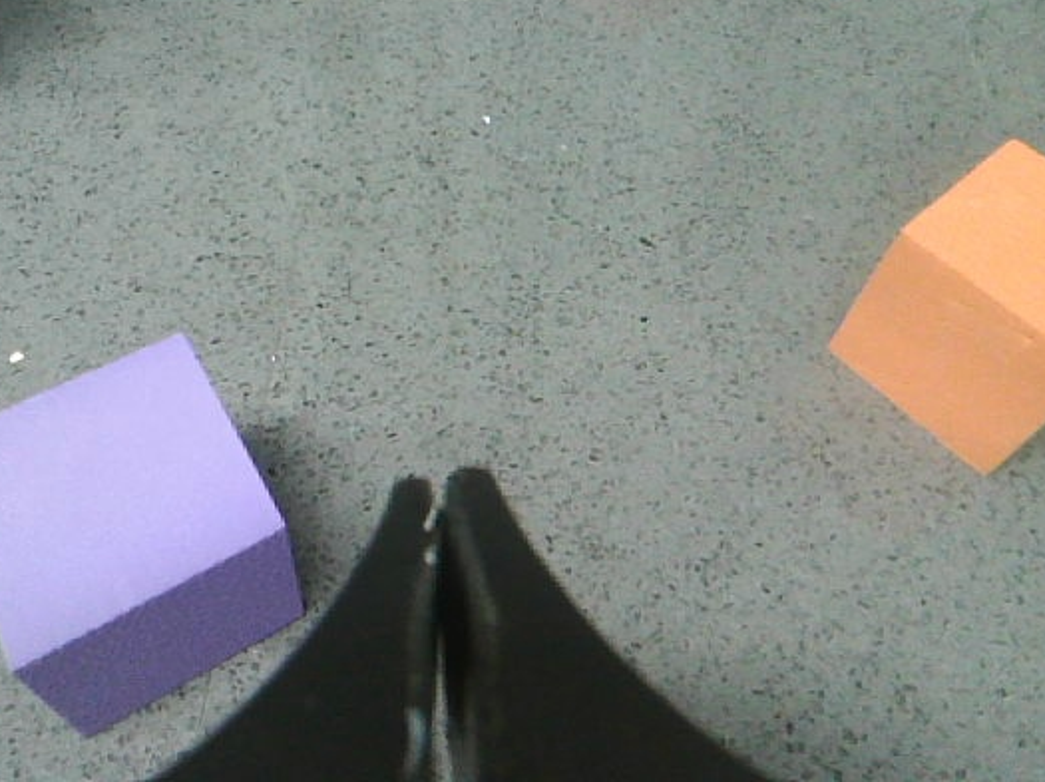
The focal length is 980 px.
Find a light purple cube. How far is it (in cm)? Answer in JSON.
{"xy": [112, 524], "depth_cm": 21.7}
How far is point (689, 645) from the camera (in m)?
0.27
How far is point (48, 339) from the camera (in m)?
0.31
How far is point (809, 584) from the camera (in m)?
0.28
